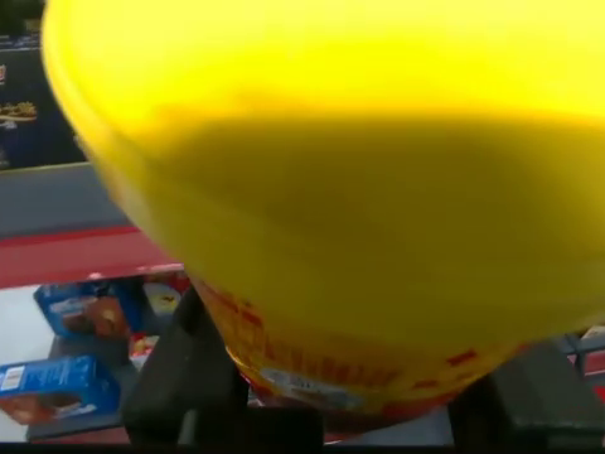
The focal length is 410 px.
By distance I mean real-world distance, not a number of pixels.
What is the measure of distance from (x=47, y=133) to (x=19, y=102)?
0.028 m

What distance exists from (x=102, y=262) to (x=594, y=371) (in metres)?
0.768

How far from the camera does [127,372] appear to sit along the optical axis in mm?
639

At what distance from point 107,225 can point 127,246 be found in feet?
0.070

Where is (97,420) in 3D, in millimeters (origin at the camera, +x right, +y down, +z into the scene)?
(-299, 283, 593)

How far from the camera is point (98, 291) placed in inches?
24.79

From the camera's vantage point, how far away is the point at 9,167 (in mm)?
344

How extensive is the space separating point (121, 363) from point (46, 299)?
15.2 centimetres

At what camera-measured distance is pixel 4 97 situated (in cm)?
31.2

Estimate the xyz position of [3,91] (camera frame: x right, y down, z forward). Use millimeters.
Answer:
(-225, -102, 308)

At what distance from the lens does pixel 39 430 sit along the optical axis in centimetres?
57.9

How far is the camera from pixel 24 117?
323 millimetres

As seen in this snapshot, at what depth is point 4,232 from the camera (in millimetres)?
296

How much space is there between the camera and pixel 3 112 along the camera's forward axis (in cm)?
31.8

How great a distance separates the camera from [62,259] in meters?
0.304

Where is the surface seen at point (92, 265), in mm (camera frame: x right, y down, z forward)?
(-159, 29, 311)

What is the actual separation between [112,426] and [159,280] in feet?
0.729
